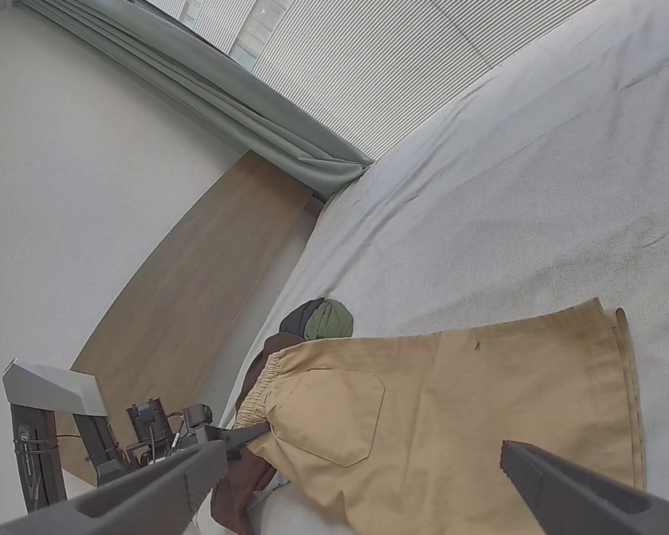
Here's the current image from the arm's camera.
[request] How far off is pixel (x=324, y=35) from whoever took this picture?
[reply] About 1.076 m.
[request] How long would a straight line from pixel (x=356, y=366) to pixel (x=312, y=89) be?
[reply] About 1.294 m.
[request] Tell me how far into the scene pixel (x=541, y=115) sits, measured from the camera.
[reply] About 0.445 m.
